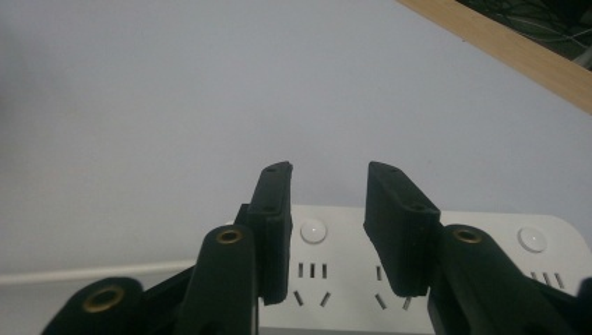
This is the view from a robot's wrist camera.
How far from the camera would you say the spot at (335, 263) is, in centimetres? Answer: approx. 16.3 centimetres
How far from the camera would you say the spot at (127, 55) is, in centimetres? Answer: approx. 30.4 centimetres
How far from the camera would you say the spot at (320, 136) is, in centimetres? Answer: approx. 25.2 centimetres
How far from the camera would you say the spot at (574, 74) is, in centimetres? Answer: approx. 32.1 centimetres
